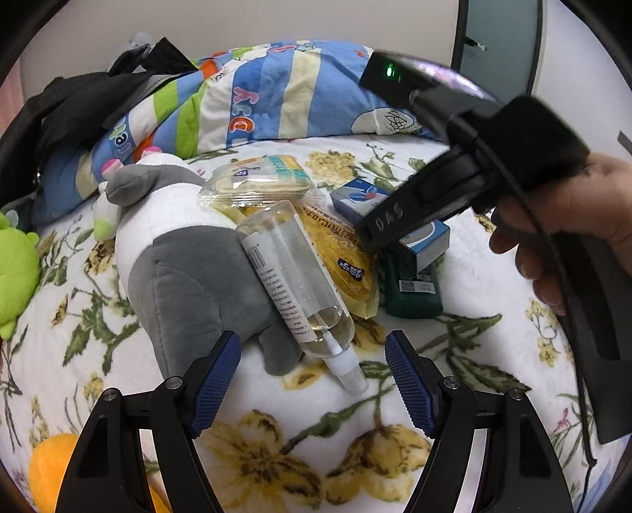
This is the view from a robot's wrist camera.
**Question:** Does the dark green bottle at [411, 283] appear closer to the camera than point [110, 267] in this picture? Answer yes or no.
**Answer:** yes

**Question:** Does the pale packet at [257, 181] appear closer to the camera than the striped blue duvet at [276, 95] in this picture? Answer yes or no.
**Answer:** yes

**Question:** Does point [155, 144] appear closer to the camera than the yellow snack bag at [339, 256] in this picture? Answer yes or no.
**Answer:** no

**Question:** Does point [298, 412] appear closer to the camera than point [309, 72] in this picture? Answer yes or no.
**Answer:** yes

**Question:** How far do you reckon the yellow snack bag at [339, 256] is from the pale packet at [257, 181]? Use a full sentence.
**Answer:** The distance from the yellow snack bag at [339, 256] to the pale packet at [257, 181] is 3.3 inches.

